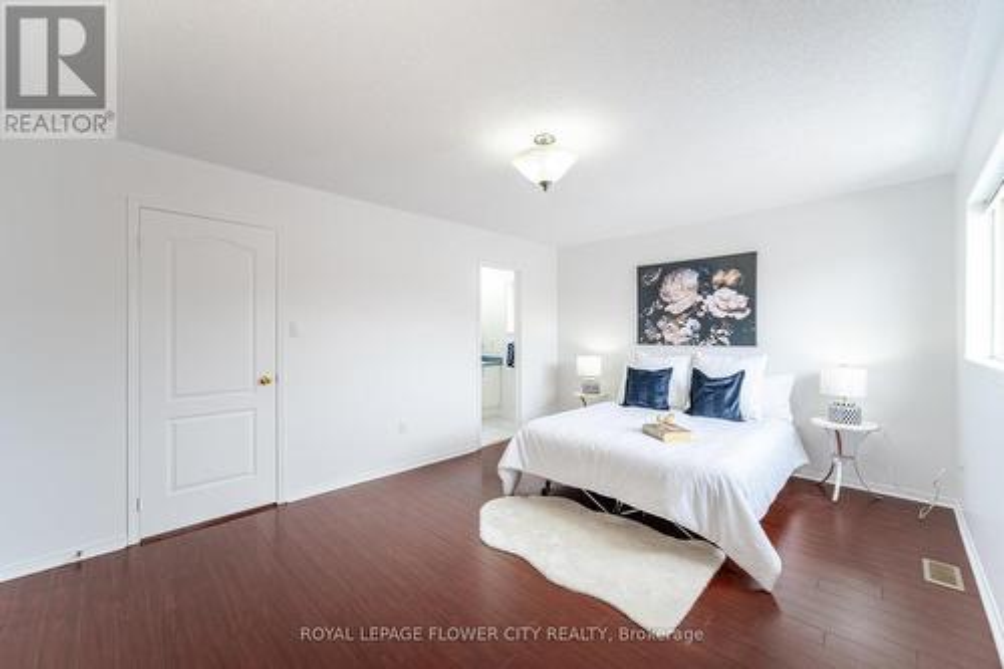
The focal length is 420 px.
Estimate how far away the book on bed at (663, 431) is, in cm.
289.9
